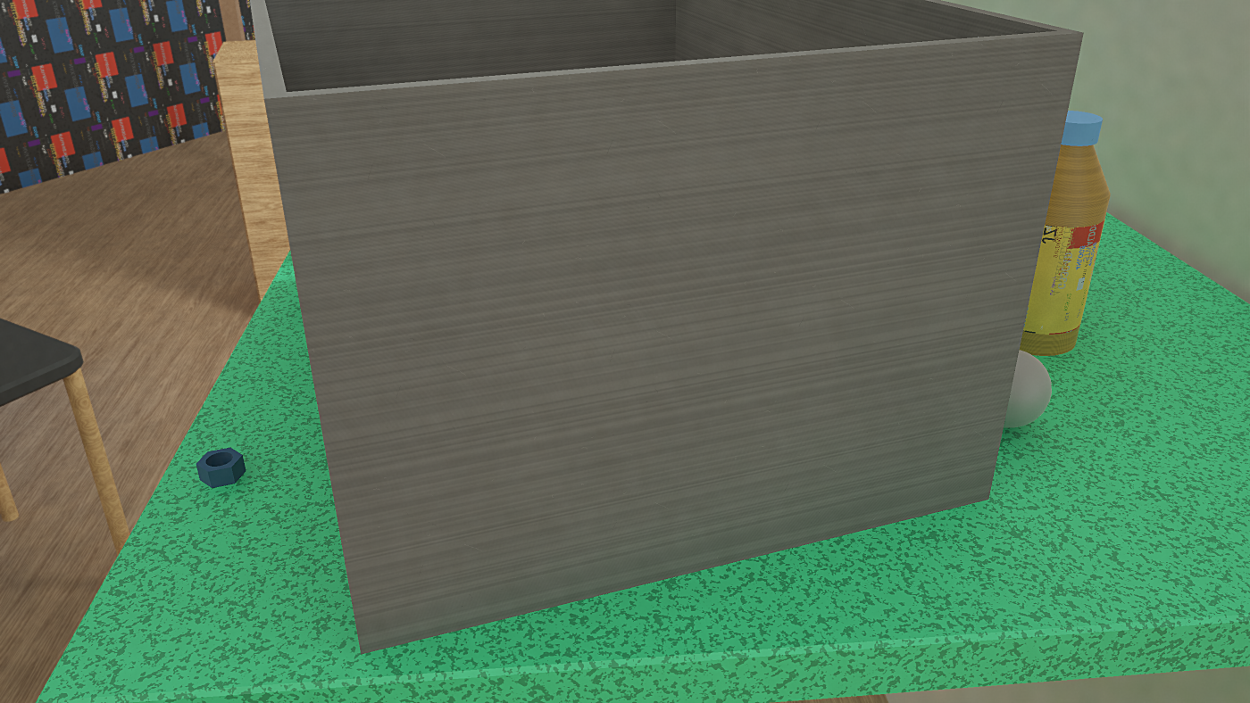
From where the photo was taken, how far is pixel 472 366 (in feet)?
1.156

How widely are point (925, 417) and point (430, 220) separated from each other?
24.2cm

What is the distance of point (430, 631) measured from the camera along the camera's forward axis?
1.308 ft

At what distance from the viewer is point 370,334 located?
0.334 metres

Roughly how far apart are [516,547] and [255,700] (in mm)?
114

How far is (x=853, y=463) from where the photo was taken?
0.438 m

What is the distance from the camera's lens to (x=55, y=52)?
3724mm

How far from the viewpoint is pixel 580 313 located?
1.174ft

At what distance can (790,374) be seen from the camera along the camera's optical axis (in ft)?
1.325

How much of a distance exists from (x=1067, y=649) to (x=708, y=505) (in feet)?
0.519

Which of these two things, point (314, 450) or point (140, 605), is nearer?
point (140, 605)

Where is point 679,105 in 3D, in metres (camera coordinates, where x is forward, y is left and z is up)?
(0.335, -0.018, 0.084)

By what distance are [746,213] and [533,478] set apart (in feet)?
0.427

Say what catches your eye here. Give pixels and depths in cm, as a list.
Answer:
- nut (220, 467): 49.0 cm

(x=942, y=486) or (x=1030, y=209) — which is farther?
(x=942, y=486)

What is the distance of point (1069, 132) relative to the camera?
56.2cm

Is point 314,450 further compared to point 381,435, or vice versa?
point 314,450

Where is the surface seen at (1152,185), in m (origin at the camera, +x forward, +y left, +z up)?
(0.796, -0.425, 0.134)
